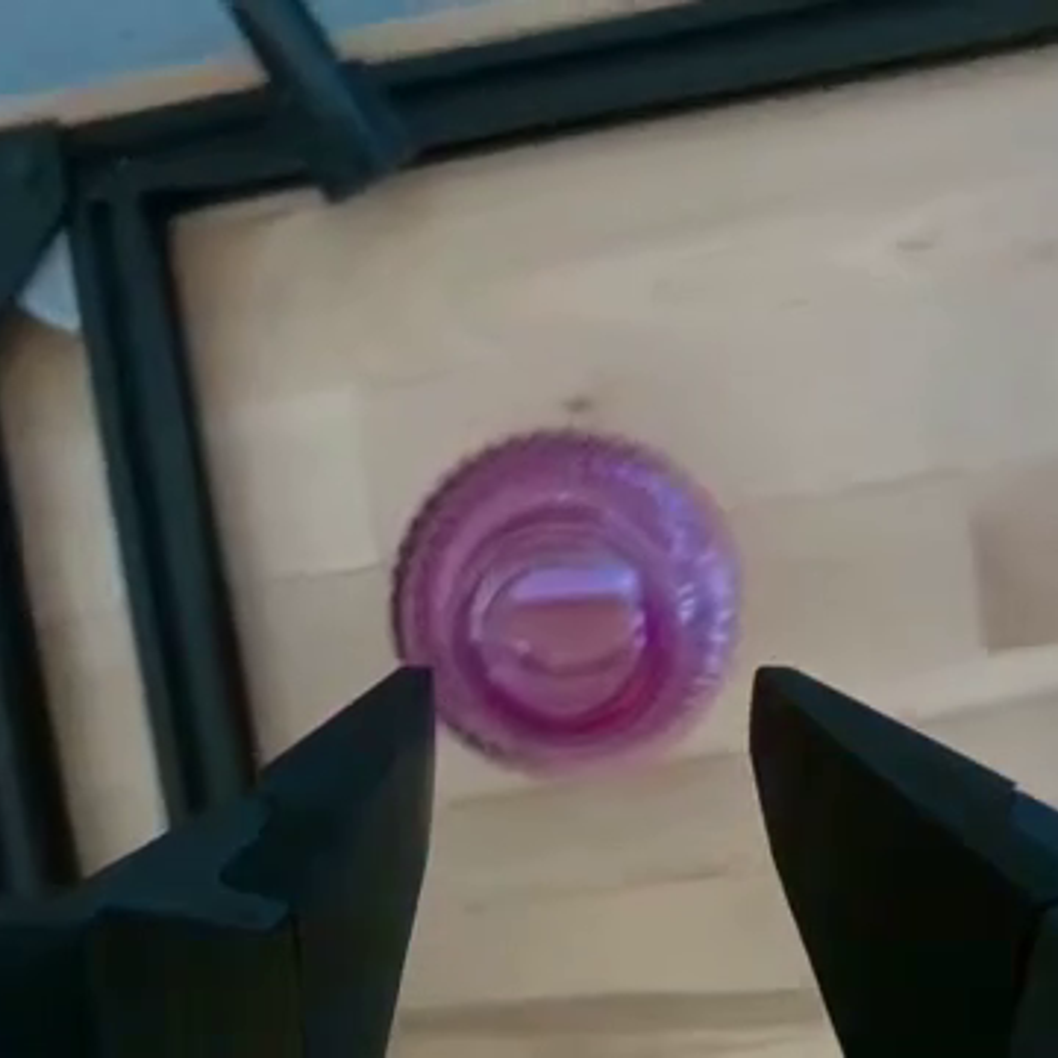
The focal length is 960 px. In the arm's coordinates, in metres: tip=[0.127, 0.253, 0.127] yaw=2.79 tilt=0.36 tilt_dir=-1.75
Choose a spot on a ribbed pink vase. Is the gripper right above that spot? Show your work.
Ribbed pink vase: pixel (568, 556)
Going straight down, the gripper lands at: (586, 676)
Offset right in the image ~ -0.002 m
Offset up in the image ~ 0.017 m
Image right, in the arm's axes = (cos(yaw), sin(yaw)) = (cos(2.79), sin(2.79)) = (-0.939, 0.344)
Image up, in the arm's axes = (-sin(yaw), cos(yaw)) = (-0.344, -0.939)
Move = offset right * image right + offset up * image up = -0.002 * (-0.939, 0.344) + 0.017 * (-0.344, -0.939) = (-0.004, -0.017) m
Target = tip + move = (0.127, 0.253) + (-0.004, -0.017) = (0.123, 0.236) m
Length of the move = sqrt((-0.004)**2 + (-0.017)**2) = 0.017 m
Lined up (within 0.02 m)? 0.017 < 0.02, so yes
